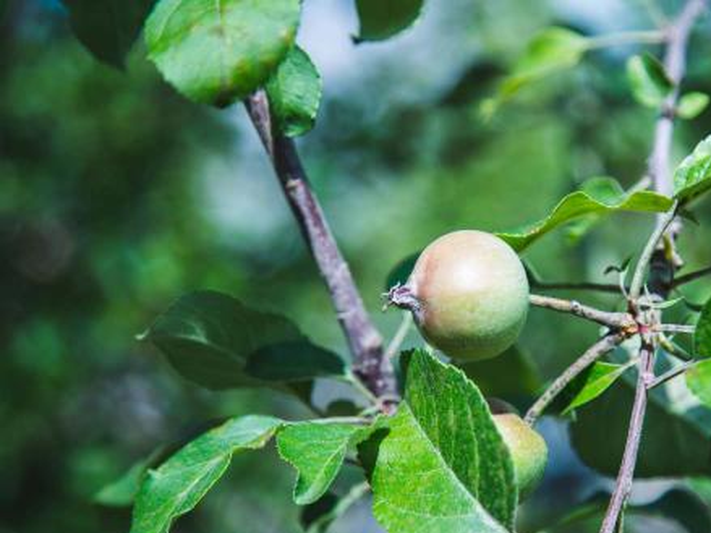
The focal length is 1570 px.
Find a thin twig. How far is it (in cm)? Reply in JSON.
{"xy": [342, 294], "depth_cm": 43.0}
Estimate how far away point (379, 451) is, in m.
0.379
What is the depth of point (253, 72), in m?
0.362
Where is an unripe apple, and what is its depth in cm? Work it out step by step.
Pixel: (467, 295)
Endpoints: (423, 250), (512, 344)
Span in pixels = √((512 - 423)² + (344 - 250)²) = 129 px
Real span ≈ 3.1 cm
Distance = focal length × real span / span in pixels = 1570 × 3.1 / 129 = 37.7 cm
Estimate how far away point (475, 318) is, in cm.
37.8
